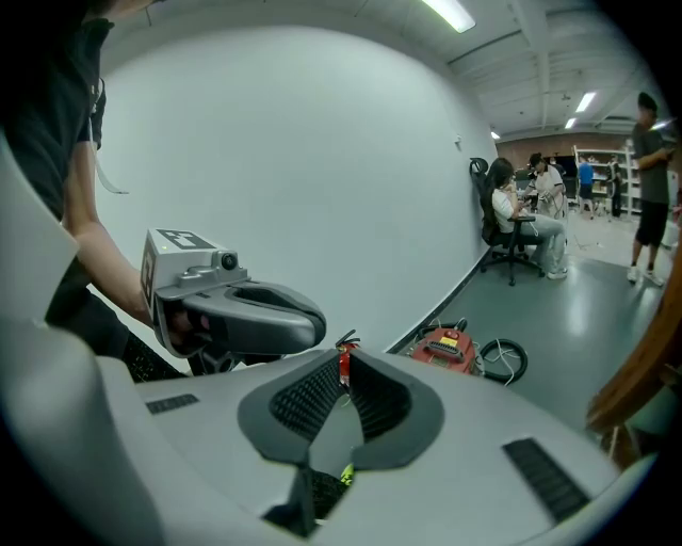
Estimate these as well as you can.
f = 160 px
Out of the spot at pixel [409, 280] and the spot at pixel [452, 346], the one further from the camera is the spot at pixel [409, 280].
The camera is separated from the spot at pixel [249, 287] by 144mm.
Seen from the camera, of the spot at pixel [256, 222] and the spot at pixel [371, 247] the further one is the spot at pixel [371, 247].
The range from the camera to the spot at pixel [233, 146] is 425mm.
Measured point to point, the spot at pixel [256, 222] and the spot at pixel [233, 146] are 300mm apart.
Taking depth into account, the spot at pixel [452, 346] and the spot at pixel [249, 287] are 624mm apart.
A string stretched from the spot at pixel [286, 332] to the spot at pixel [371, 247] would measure 703mm.
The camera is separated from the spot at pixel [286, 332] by 84mm.
